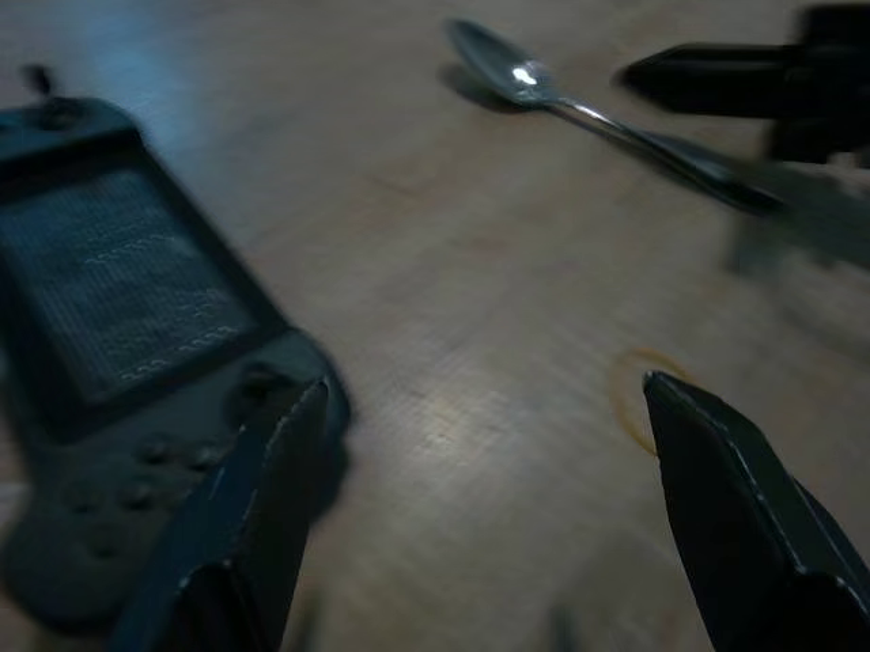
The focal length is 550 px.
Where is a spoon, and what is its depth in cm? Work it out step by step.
Location: (511, 74)
Edges: (449, 36), (749, 211)
Apparent size = √((749 − 449)² + (211 − 36)²) = 347 px
True size ≈ 18.0 cm
Depth = focal length × true size / apparent size = 550 × 18.0 / 347 = 28.5 cm
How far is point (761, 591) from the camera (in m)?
0.067
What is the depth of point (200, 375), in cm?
15.8
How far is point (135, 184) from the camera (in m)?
0.205
